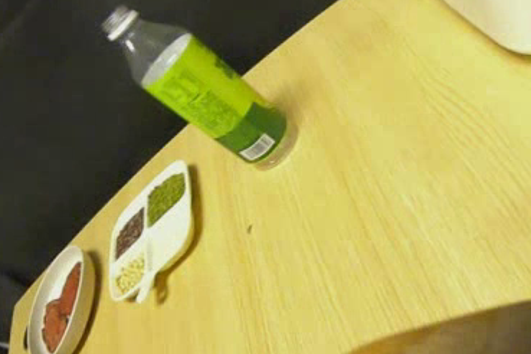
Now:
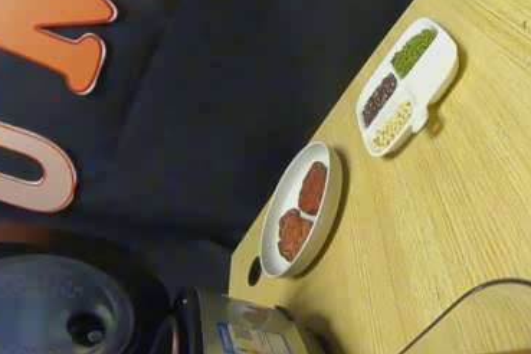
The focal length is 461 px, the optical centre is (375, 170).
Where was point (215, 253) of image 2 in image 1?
[4, 289]
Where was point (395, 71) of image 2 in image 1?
[147, 210]
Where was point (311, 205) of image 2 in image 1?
[67, 306]
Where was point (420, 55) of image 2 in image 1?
[168, 207]
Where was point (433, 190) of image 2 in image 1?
out of view
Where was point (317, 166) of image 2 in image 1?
[76, 269]
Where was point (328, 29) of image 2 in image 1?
[106, 126]
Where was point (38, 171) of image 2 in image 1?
out of view
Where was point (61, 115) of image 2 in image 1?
out of view
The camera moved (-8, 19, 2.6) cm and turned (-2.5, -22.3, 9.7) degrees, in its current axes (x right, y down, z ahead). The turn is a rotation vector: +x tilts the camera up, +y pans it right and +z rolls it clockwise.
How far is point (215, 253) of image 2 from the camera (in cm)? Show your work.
Match in image 1: (4, 289)
Lens distortion: too large to triangulate
Depth ≈ 97.0 cm
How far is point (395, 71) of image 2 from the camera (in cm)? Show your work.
Match in image 1: (147, 210)
Lens distortion: too large to triangulate
Depth ≈ 54.2 cm
